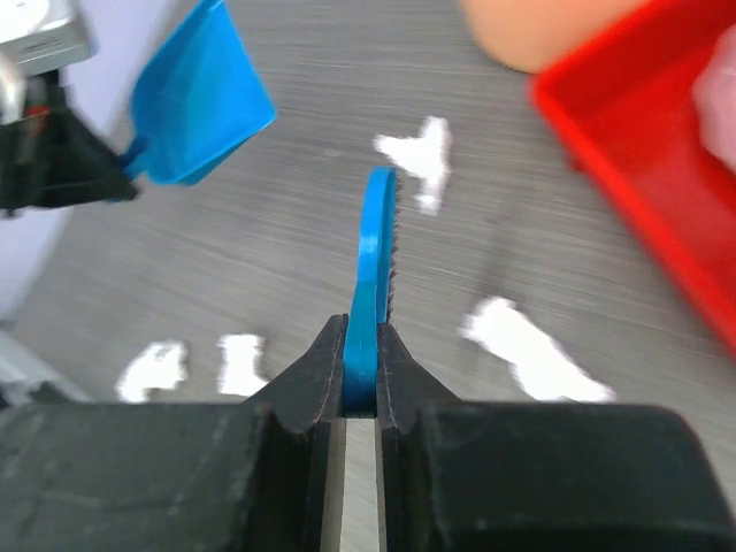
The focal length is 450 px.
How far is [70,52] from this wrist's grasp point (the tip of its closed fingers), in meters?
0.233

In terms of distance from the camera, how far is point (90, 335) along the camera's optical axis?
57.9 cm

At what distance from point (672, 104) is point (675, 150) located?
0.043 meters

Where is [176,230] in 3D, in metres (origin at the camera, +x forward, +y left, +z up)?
(0.568, 0.245, 0.057)

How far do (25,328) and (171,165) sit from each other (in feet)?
1.529

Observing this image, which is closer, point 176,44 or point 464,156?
point 176,44

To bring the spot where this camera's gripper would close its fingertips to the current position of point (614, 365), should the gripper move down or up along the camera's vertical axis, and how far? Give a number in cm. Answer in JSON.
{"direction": "down", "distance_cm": 5.0}

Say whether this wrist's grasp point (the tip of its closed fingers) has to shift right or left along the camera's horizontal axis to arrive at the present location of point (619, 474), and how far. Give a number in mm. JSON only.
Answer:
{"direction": "right", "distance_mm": 20}

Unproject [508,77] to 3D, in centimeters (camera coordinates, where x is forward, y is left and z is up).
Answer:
(44.0, -13.7, 19.5)

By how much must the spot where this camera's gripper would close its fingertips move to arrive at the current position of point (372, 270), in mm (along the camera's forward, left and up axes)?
(7, -4, 20)

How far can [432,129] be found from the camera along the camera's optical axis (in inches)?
17.40

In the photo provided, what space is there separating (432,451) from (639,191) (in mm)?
399

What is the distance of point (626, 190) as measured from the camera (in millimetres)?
298

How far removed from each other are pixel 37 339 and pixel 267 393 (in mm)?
696

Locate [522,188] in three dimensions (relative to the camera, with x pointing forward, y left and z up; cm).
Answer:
(40.5, -13.8, 7.9)

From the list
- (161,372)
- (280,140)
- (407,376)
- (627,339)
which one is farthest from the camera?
(280,140)

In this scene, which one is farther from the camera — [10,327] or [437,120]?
[10,327]

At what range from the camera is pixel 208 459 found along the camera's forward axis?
0.033 metres

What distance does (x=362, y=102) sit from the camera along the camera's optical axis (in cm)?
50.5

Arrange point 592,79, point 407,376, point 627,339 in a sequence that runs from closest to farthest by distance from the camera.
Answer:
1. point 407,376
2. point 627,339
3. point 592,79

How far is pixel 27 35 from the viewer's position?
225 mm

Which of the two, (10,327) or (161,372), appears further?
(10,327)

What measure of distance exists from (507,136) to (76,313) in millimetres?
585

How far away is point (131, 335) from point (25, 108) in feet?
1.149

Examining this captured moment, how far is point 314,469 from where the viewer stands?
0.197ft

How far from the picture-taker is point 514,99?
1.416 feet

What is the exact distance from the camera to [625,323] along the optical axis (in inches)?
13.51
